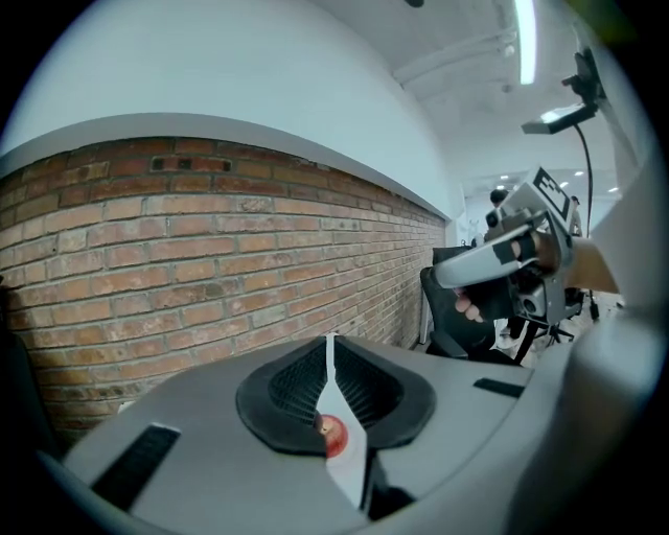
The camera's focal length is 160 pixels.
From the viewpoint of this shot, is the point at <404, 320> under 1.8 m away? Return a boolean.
True
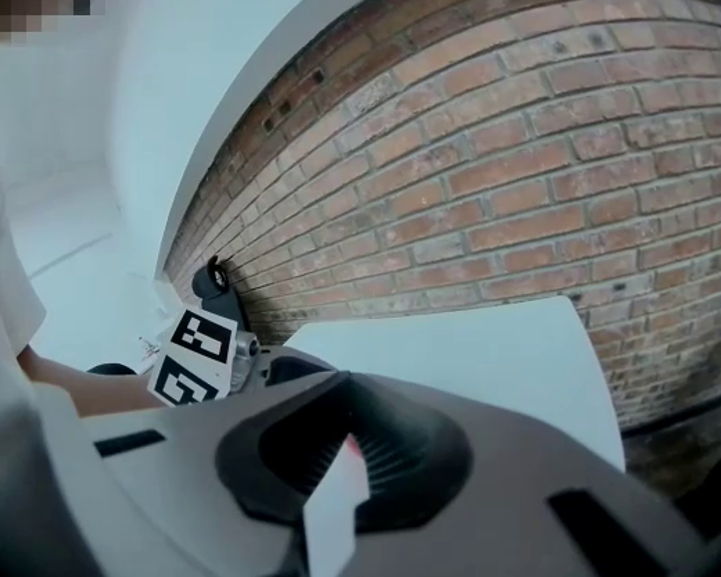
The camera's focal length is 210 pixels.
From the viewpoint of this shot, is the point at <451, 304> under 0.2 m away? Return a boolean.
False
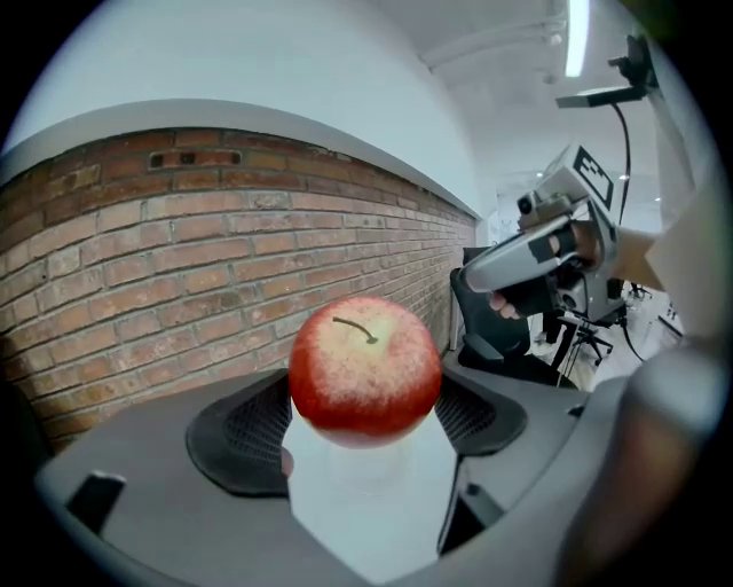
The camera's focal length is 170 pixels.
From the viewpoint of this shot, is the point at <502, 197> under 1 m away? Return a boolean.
False
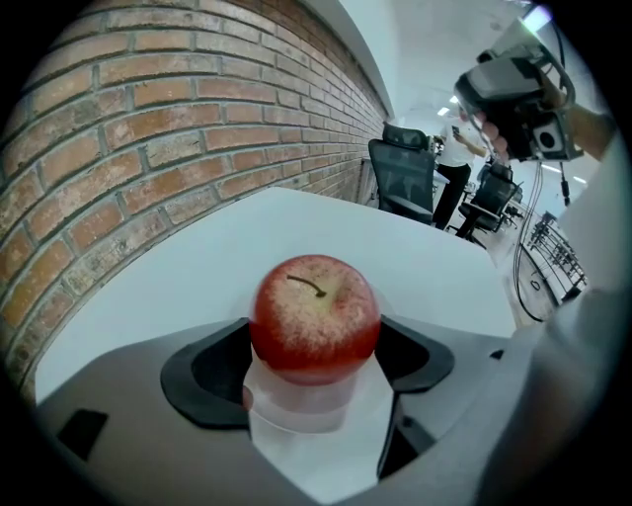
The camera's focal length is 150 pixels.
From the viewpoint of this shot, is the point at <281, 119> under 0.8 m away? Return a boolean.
True
